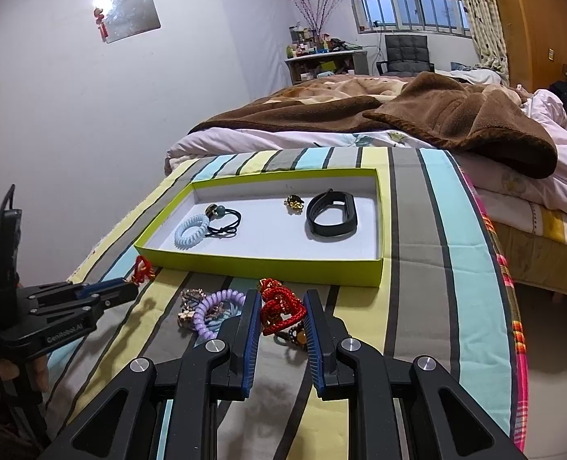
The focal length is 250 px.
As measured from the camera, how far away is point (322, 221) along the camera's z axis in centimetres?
27.9

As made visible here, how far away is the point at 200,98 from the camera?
148.2 cm

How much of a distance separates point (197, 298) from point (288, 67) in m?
2.64

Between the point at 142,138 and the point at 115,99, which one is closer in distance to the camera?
the point at 115,99

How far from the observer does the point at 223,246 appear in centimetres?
28.3

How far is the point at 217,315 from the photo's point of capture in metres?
0.21

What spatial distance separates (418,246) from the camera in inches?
8.61

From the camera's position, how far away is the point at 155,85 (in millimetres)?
1177

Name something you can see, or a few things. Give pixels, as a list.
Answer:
- red knotted cord ornament (282, 314)

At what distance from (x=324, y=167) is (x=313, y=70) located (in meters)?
2.45

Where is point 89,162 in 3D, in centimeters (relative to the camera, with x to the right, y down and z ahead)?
(-101.2, -36.3, 98.4)

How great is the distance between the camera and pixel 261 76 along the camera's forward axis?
6.339 feet

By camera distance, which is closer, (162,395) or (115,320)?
(162,395)

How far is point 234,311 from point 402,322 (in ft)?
0.46

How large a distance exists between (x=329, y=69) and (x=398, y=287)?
266.3 cm

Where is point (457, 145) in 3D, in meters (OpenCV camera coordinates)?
(0.357, -0.175, 0.401)

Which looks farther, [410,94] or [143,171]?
[143,171]

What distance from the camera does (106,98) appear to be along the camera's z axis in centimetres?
95.7
